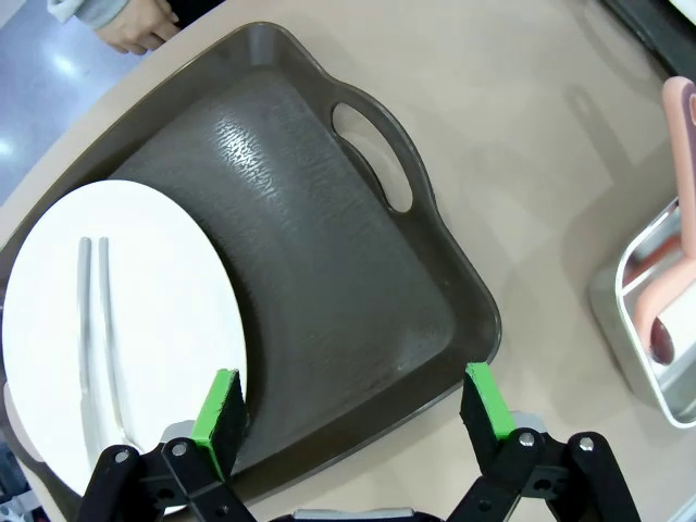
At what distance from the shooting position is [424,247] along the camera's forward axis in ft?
0.790

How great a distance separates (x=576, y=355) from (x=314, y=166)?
0.716 ft

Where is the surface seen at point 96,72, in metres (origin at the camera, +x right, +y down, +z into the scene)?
(-1.099, -0.855, 1.338)

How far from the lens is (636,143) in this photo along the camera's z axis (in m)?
0.235

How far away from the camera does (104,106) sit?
0.295 metres

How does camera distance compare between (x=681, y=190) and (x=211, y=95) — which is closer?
(x=681, y=190)

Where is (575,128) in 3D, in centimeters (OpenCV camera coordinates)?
(16.7, -10.1, 24.2)

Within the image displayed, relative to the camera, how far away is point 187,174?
0.894 feet

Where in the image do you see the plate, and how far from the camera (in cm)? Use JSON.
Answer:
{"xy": [132, 338], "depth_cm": 26.0}

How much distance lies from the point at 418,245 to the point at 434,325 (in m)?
0.051

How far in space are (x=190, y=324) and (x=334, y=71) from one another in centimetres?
20.7

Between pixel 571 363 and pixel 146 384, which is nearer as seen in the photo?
pixel 571 363

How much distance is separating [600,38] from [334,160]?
0.845 feet

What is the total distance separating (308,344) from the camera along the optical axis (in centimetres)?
24.9

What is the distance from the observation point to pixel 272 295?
0.255 meters

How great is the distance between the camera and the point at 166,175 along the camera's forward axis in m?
0.275

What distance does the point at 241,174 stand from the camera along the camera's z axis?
267 millimetres

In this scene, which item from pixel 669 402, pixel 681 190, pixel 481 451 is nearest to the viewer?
pixel 481 451
